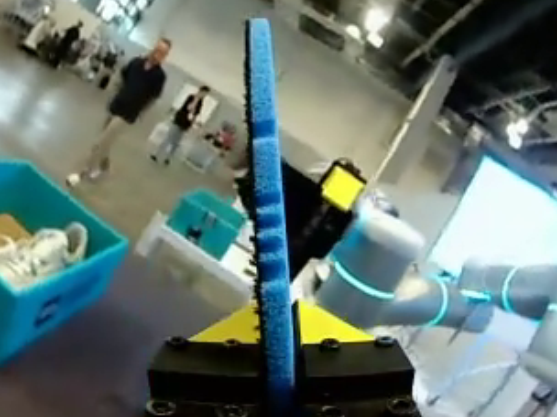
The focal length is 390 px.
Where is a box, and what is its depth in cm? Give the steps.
Position in the image: (209, 222)
Opposite edges: (180, 202), (235, 239)
Apparent size = sqrt((235 - 180)**2 + (239 - 202)**2) = 66 px
Actual size ~ 27.3 cm
Depth = focal length * actual size / apparent size = 390 * 27.3 / 66 = 161.3 cm
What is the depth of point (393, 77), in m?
8.015
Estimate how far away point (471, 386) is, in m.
2.701
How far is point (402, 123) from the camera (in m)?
7.864
